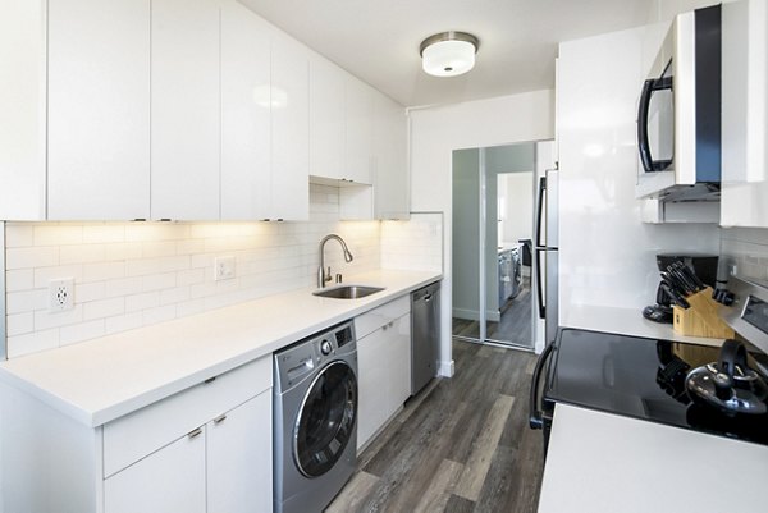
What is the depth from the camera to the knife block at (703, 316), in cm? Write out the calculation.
Opposite edges: (672, 311), (728, 311)
Real size across the line of sight ≈ 22.9 cm
Size in pixels = 728 - 672 = 56 px
Focal length ≈ 380 px
Depth = focal length × real size / size in pixels = 380 × 22.9 / 56 = 155.4 cm
